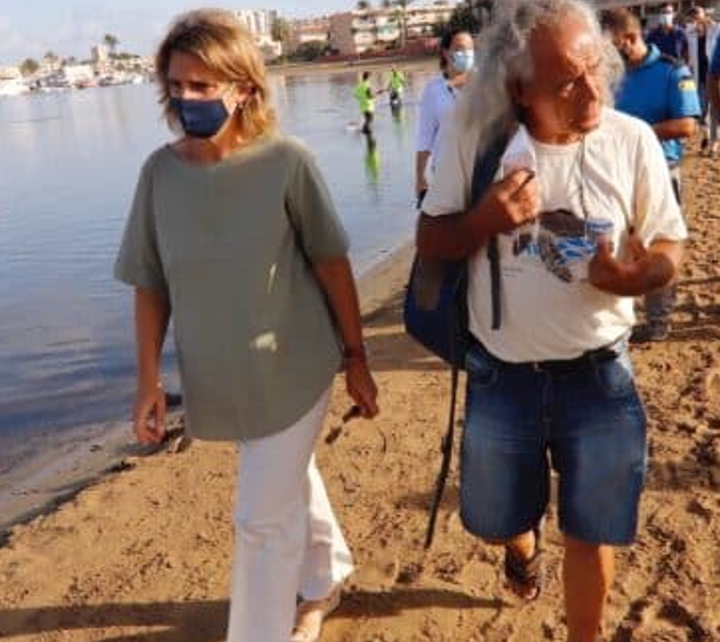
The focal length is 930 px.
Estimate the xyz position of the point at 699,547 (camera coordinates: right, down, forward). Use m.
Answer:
(1.30, 0.87, 3.55)

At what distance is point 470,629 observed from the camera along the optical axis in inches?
128

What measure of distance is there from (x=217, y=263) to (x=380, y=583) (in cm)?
169

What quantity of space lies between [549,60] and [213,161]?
0.93 m

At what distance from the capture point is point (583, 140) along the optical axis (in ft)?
7.30

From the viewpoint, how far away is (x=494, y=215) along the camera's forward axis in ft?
7.01

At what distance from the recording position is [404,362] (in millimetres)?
6427

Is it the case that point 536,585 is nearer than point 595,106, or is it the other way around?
point 595,106

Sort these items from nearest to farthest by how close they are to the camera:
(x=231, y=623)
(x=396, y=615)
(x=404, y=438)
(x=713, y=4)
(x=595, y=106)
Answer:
(x=595, y=106) → (x=231, y=623) → (x=396, y=615) → (x=404, y=438) → (x=713, y=4)

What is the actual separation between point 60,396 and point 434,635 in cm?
520

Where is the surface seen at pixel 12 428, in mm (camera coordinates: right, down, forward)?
(-2589, 795, 7080)

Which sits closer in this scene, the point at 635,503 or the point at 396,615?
the point at 635,503

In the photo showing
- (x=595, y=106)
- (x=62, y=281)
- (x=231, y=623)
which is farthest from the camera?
(x=62, y=281)

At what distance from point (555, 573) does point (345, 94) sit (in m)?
53.0

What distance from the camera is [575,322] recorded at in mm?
2291

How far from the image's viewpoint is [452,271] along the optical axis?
2412mm

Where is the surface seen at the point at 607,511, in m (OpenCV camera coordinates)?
(0.64, 0.49, 2.41)

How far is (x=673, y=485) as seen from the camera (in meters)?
4.03

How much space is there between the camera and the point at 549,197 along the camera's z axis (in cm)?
223

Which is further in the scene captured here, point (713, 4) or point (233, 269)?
point (713, 4)

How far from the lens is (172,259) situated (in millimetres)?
2540

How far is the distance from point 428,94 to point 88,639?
4.51 m

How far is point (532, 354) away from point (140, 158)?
1007 inches
